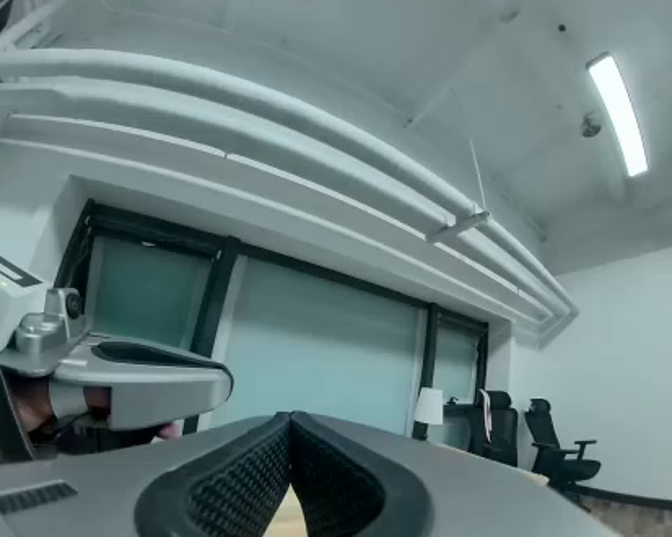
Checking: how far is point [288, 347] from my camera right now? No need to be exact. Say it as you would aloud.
one hundred forty-nine centimetres
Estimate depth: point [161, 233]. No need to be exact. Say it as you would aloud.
one hundred twenty-two centimetres
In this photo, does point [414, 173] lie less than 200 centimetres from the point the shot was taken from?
yes
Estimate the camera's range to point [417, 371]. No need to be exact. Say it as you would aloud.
one hundred ninety-seven centimetres
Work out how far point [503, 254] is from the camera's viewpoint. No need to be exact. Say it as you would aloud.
one hundred eighty-one centimetres
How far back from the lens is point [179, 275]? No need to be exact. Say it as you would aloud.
one hundred twenty-five centimetres
